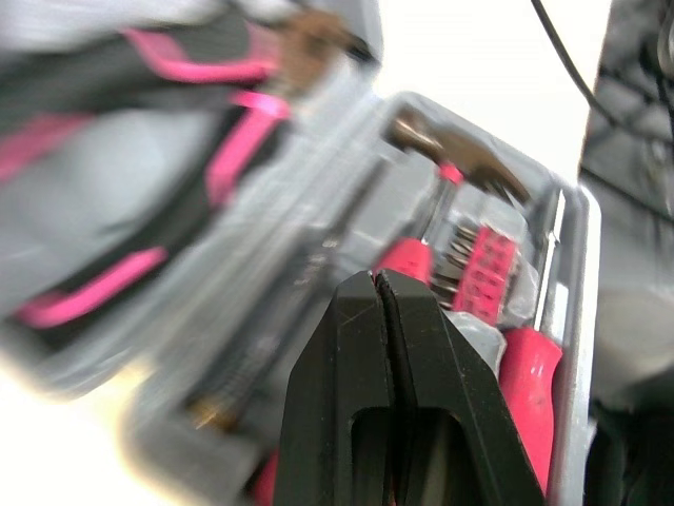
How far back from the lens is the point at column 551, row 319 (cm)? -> The camera is 16.3 cm from the point at column 551, row 319.
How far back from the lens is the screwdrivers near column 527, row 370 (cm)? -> The camera is 14.1 cm from the screwdrivers near column 527, row 370.
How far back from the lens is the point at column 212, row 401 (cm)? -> The camera is 11.7 cm from the point at column 212, row 401.
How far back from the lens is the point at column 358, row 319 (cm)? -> The camera is 7.1 cm from the point at column 358, row 319.
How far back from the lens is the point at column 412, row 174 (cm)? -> The camera is 18.9 cm from the point at column 412, row 174.
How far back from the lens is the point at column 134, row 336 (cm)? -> The camera is 12.1 cm from the point at column 134, row 336.
